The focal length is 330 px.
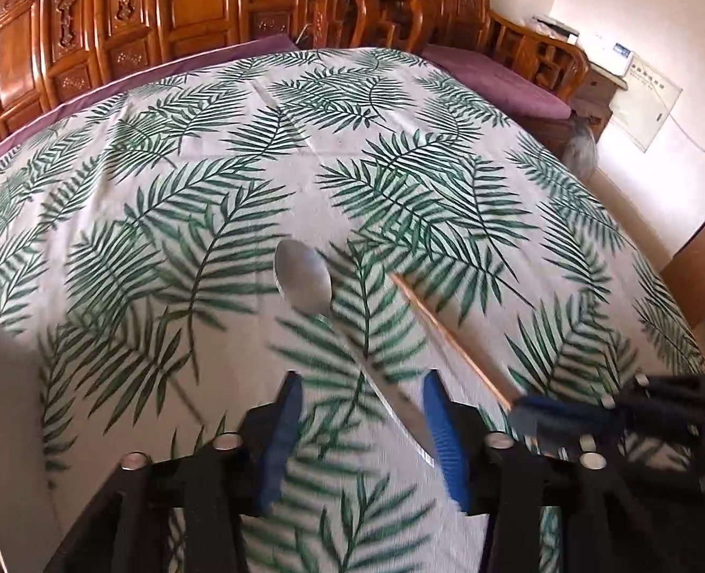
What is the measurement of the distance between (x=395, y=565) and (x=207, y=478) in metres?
0.103

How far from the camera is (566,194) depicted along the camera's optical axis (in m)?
0.283

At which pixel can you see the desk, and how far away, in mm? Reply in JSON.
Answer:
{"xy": [237, 159], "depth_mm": 244}

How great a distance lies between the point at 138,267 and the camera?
179 mm

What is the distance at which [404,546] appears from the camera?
111 millimetres

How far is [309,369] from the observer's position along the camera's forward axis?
157mm

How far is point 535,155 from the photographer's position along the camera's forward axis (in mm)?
322

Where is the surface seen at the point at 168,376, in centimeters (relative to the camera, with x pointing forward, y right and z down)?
(14.5, -9.5, 4.5)

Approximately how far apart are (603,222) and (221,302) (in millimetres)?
362

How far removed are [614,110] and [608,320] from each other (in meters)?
1.625

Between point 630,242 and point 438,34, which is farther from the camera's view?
point 438,34

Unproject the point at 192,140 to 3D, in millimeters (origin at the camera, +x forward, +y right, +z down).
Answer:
(262, -153, -139)

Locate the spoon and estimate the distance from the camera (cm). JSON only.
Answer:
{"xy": [306, 279], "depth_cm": 17.8}

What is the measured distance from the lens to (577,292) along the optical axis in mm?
205

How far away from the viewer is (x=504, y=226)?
9.20 inches

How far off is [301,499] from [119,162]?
1.055 feet

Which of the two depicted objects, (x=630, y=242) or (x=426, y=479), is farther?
(x=630, y=242)

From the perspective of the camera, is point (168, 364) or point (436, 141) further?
point (436, 141)

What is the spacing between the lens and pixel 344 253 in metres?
0.200
